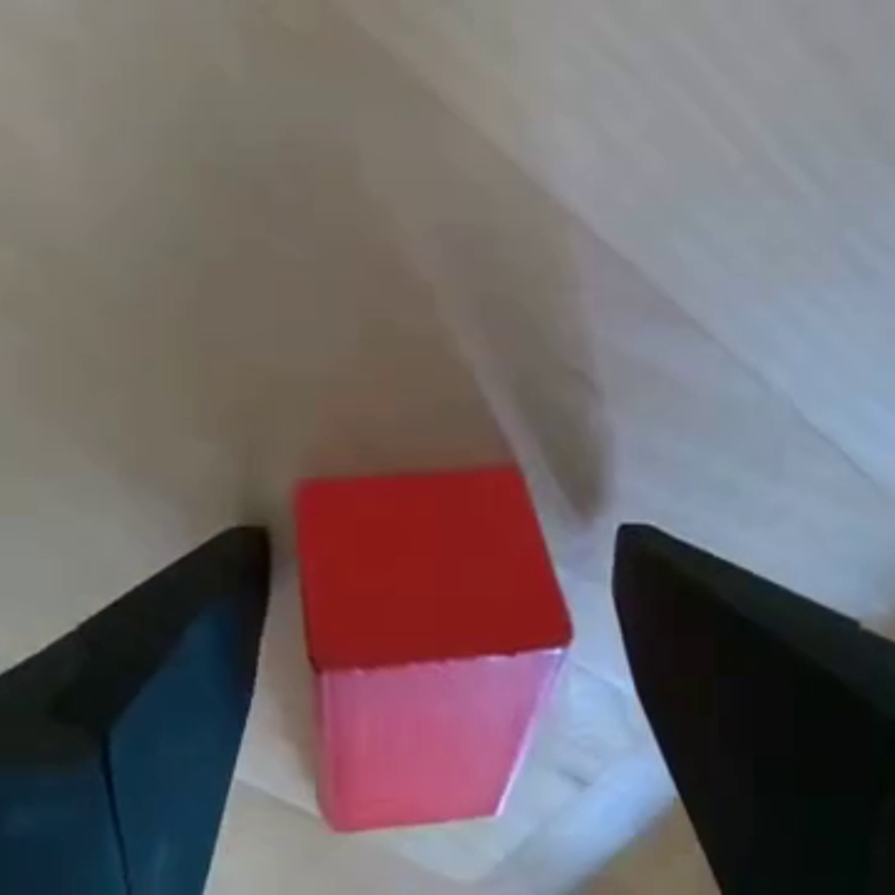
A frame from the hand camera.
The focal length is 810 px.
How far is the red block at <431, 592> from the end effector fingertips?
0.02 meters
